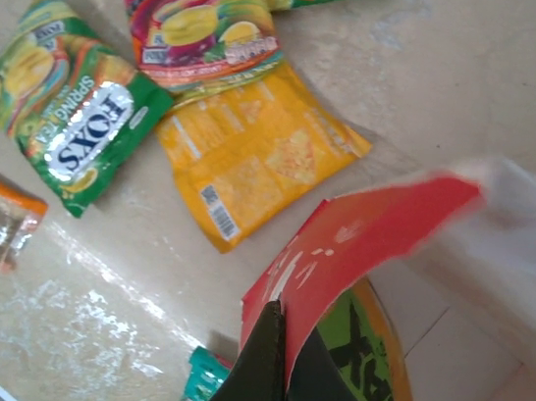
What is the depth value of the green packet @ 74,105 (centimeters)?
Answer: 32.7
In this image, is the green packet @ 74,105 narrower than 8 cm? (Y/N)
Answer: N
